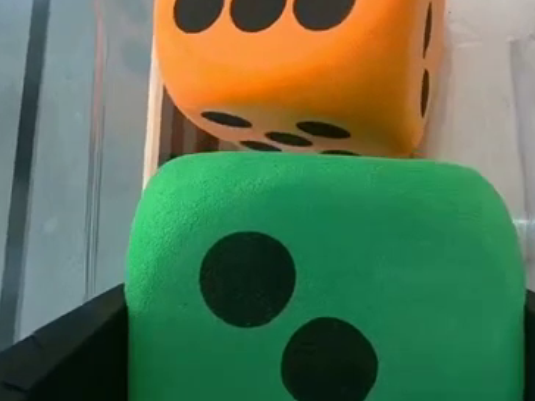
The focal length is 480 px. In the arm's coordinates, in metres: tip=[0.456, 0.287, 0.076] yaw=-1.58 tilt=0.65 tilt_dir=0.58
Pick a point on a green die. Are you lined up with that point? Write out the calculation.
Green die: pixel (324, 325)
Spot straight below the gripper: (318, 293)
Gap right in the image ≈ 0.008 m
Gap up in the image ≈ -0.006 m
Image right, in the arm's axes = (cos(yaw), sin(yaw)) = (cos(-1.58), sin(-1.58)) = (-0.009, -1.000)
Image up, in the arm's axes = (-sin(yaw), cos(yaw)) = (1.000, -0.009)
Move = gap right × image right + gap up × image up = 0.008 × (-0.009, -1.000) + (-0.006) × (1.000, -0.009) = (-0.006, -0.008) m
New position = tip + move = (0.456, 0.287) + (-0.006, -0.008) = (0.450, 0.279) m
Distance to move = √((-0.006)² + (-0.008)²) = 0.010 m
Lined up (within 0.02 m)? 0.010 < 0.02, so yes
